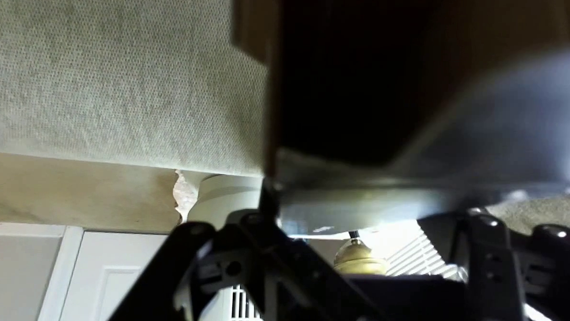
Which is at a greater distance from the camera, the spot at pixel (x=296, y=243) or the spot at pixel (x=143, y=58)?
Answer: spot at pixel (x=143, y=58)
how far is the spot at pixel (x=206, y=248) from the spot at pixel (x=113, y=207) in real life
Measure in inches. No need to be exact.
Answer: 96
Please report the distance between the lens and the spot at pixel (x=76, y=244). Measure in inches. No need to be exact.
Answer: 96
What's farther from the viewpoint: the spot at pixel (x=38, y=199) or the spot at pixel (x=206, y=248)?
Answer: spot at pixel (x=38, y=199)
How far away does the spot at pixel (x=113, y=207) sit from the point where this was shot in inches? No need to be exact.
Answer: 89
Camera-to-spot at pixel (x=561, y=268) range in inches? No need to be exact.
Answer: 4
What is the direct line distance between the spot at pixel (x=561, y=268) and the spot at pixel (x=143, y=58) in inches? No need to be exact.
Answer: 15
